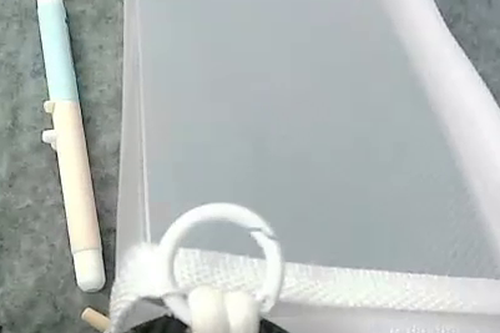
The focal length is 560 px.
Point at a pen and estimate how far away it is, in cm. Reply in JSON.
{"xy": [67, 130], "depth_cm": 27.1}
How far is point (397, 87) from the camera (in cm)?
29.6
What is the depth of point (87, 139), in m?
0.28
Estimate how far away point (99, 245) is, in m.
0.26
